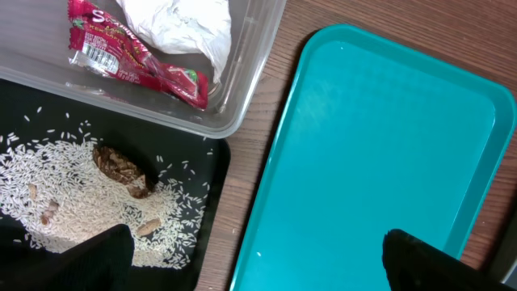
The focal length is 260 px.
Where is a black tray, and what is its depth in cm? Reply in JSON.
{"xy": [142, 138], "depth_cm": 27.9}
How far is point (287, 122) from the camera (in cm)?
30.0
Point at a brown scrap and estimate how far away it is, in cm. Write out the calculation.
Pixel: (146, 229)
Opposite edges: (138, 234), (160, 220)
Span in pixels = √((160 - 138)² + (234 - 220)²) = 26 px
True span ≈ 2.9 cm
Depth = focal length · true span / span in pixels = 260 · 2.9 / 26 = 29.0 cm
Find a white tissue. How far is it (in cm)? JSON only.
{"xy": [183, 27], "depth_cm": 24.1}
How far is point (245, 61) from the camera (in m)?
0.282
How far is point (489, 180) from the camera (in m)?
0.345
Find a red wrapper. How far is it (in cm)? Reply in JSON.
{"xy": [114, 53], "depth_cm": 24.2}
